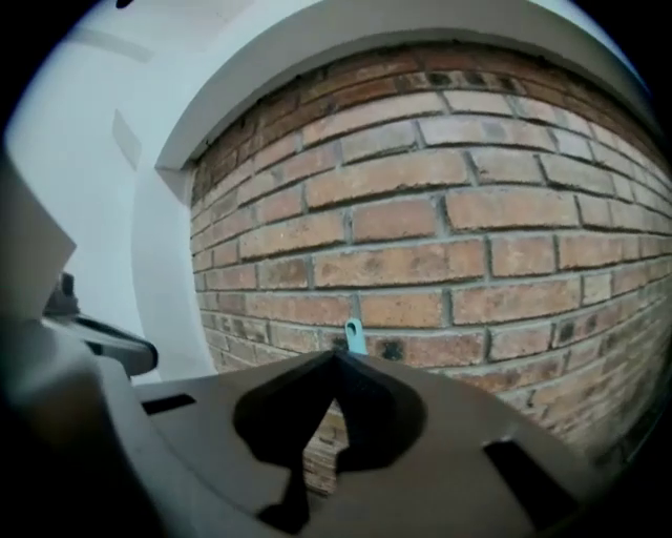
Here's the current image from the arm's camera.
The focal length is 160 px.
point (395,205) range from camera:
18.5 cm
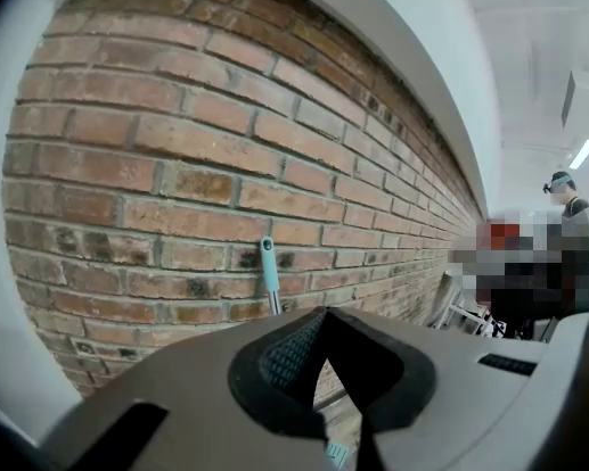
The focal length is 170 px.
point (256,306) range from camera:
35.2 cm
